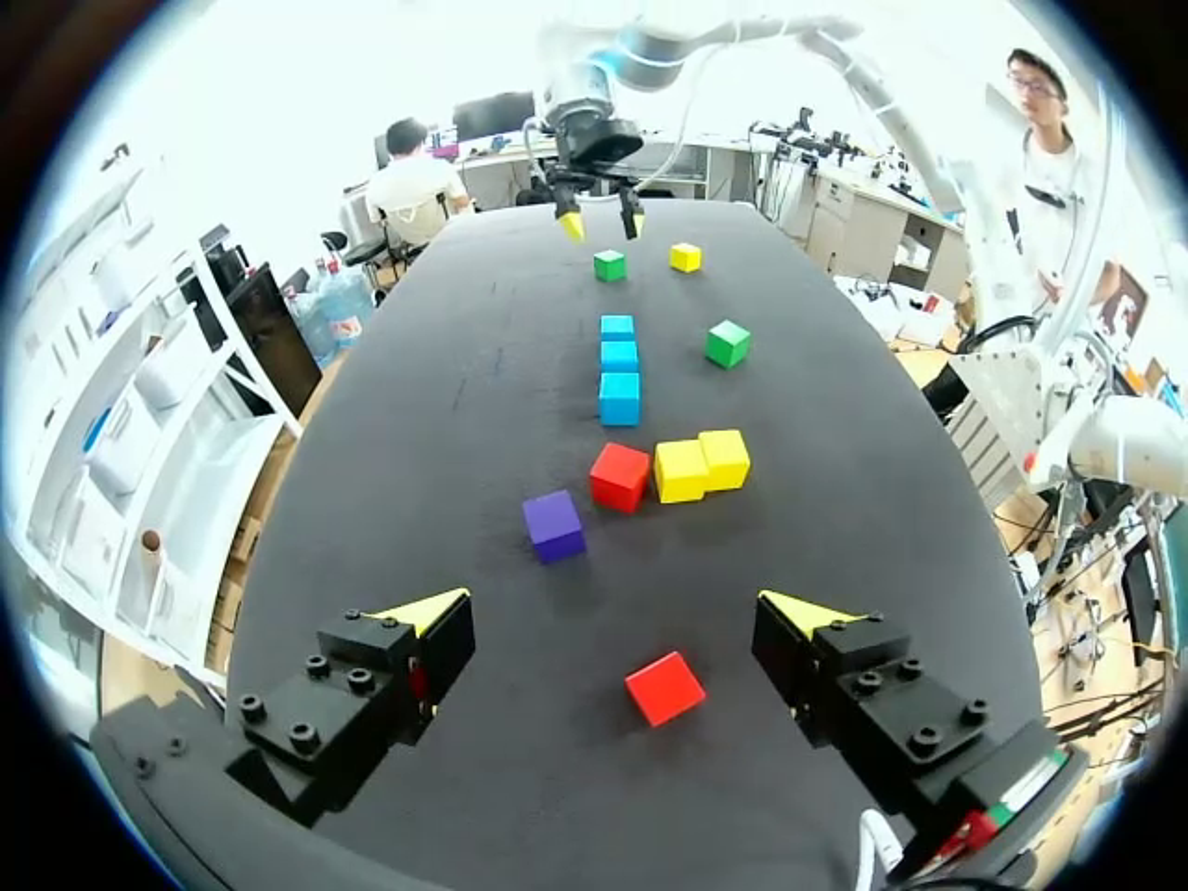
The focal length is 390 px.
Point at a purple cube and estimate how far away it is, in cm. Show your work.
Position in the image: (554, 524)
Edge pixels: (543, 497), (564, 558)
Size in pixels = √((564 - 543)² + (558 - 497)²) = 65 px
Physical size ≈ 4.1 cm
Distance from the camera = focal length · physical size / size in pixels = 390 · 4.1 / 65 = 24.6 cm
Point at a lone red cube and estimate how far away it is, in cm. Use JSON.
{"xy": [667, 687], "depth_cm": 16.6}
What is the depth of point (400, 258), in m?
1.86
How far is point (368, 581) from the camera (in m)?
0.23
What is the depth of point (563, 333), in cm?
39.8
